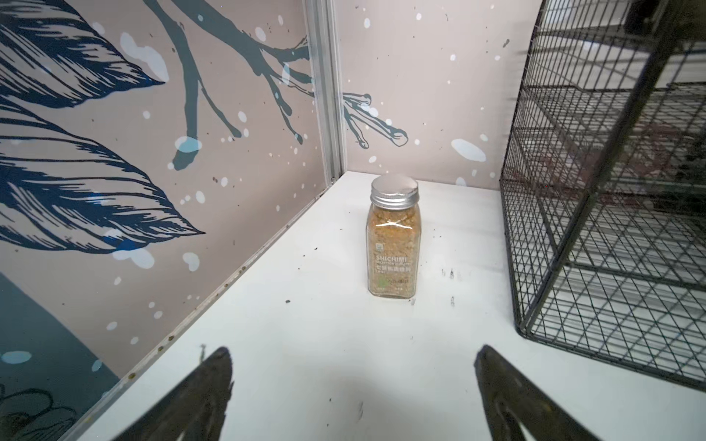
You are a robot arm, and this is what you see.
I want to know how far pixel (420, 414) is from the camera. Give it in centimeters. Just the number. 18.1
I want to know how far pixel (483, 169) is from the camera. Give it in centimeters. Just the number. 46.4
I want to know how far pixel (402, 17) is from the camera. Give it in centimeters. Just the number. 40.7
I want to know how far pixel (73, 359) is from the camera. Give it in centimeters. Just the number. 22.4
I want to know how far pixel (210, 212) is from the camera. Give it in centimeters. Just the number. 32.6
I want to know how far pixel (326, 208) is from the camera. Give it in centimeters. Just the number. 41.8
